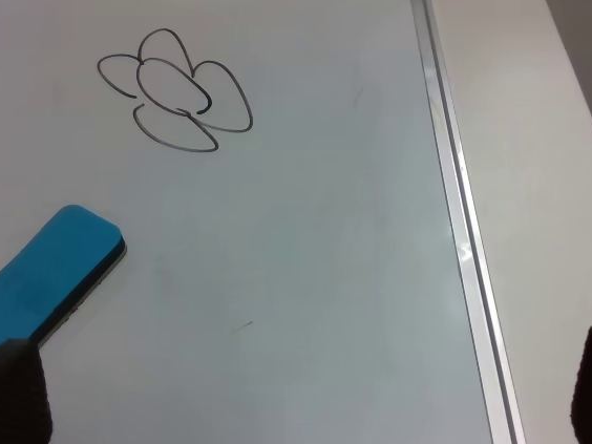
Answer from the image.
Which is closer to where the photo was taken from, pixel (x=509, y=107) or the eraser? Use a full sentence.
Comparing how far pixel (x=509, y=107) and the eraser are from the camera, the nearer is the eraser.

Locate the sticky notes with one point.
I can't tell, because I don't see any sticky notes.

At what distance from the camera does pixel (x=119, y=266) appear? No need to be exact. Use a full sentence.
Seen from the camera, pixel (x=119, y=266) lies at a depth of 436 mm.

